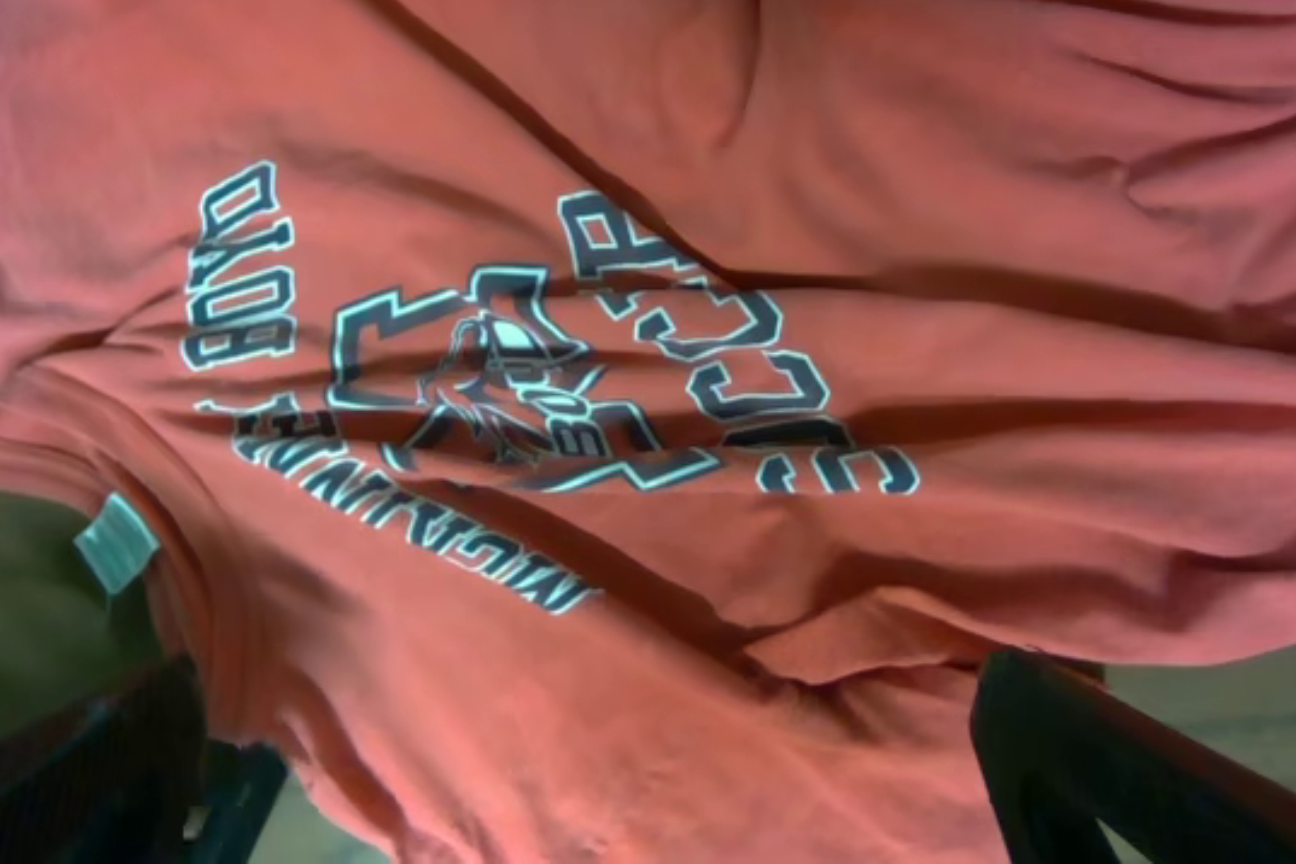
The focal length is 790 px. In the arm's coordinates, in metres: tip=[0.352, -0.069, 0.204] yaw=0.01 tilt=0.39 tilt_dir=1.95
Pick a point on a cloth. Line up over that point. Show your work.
Cloth: at (672, 358)
Where the gripper would land: (664, 480)
Error right in the image: about 0.002 m
Error up in the image: about 0.046 m
Image right, in the arm's axes = (cos(yaw), sin(yaw)) = (cos(0.01), sin(0.01)) = (1.000, 0.010)
Image up, in the arm's axes = (-sin(yaw), cos(yaw)) = (-0.010, 1.000)
Move = error right * image right + error up * image up = 0.002 * (1.000, 0.010) + 0.046 * (-0.010, 1.000) = (0.002, 0.046) m
Goal = tip + move = (0.352, -0.069) + (0.002, 0.046) = (0.354, -0.023) m
Distance to move = sqrt(0.002^2 + 0.046^2) = 0.046 m
Lined up to begin with (within 0.02 m)? 0.046 >= 0.02, so no
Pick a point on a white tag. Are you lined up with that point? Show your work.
White tag: at (119, 546)
Where the gripper would land: (664, 480)
Error right in the image: about -0.242 m
Error up in the image: about -0.038 m
Image right, in the arm's axes = (cos(yaw), sin(yaw)) = (cos(0.01), sin(0.01)) = (1.000, 0.010)
Image up, in the arm's axes = (-sin(yaw), cos(yaw)) = (-0.010, 1.000)
Move = error right * image right + error up * image up = -0.242 * (1.000, 0.010) + (-0.038) * (-0.010, 1.000) = (-0.242, -0.040) m
Goal = tip + move = (0.352, -0.069) + (-0.242, -0.040) = (0.110, -0.109) m
Distance to move = sqrt((-0.242)^2 + (-0.040)^2) = 0.245 m
Lined up (within 0.02 m)? 0.245 >= 0.02, so no
